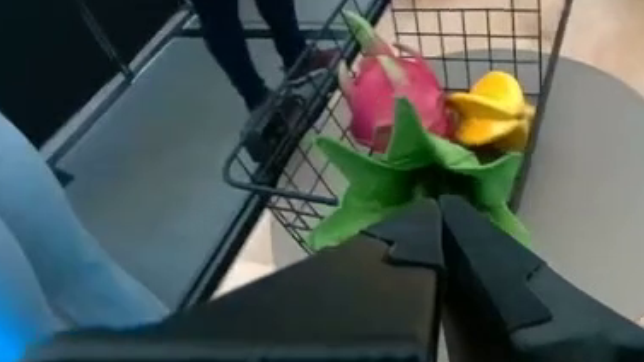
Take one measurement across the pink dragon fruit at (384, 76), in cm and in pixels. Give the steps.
True span ≈ 8.4 cm
Opposite edges: (340, 87), (428, 67)
Apparent span = sqrt((428 - 340)^2 + (87 - 67)^2) = 90 px
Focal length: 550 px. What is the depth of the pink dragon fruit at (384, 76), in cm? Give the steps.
Distance = focal length * true span / apparent span = 550 * 8.4 / 90 = 51.3 cm
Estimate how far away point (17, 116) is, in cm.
208.3
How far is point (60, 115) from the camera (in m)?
2.252
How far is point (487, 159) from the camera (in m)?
0.479
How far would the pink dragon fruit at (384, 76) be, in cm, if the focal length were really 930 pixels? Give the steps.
Distance = focal length * true span / apparent span = 930 * 8.4 / 90 = 86.8 cm
